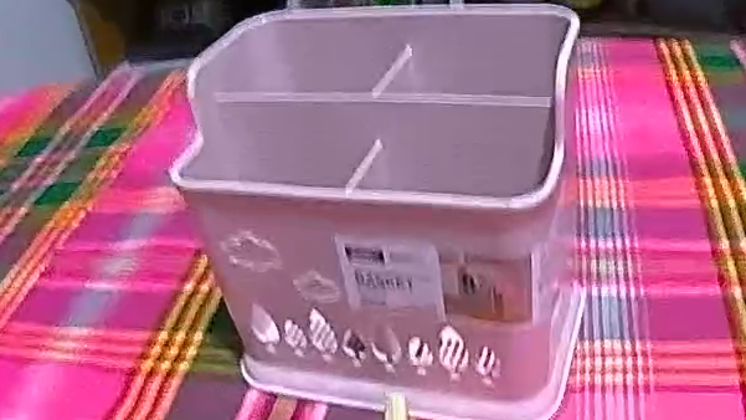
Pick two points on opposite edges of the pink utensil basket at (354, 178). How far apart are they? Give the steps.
True size: about 16.9 cm
Opposite edges: (373, 9), (378, 408)
Size in pixels = sqrt((378 - 373)^2 + (408 - 9)^2) = 399 px
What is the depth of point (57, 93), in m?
0.675
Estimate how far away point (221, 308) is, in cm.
39.0
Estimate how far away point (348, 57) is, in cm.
32.3
